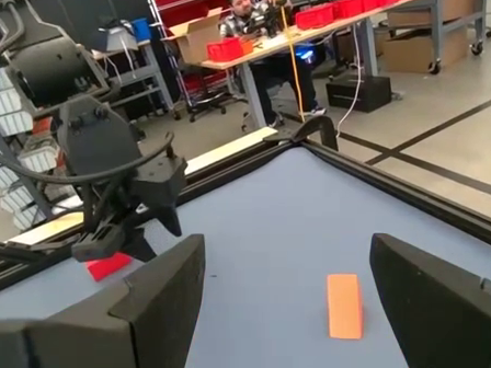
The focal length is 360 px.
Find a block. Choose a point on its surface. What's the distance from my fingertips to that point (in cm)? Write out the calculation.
Where the fingertips would meet: pixel (288, 248), depth ≈ 10.9 cm
Block: pixel (345, 318), depth ≈ 32.7 cm
Ahead = object depth − fingertip depth = 32.7 − 10.9 = 21.8 cm
Right of the fingertips ≈ 7.5 cm
Down from the fingertips ≈ 10.2 cm
Straight-line distance = √(ahead² + right² + down²) = √(21.8² + 7.5² + 10.2²) = 25.2 cm
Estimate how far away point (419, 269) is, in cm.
8.0
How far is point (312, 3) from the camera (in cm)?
293.6
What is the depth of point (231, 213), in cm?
55.5
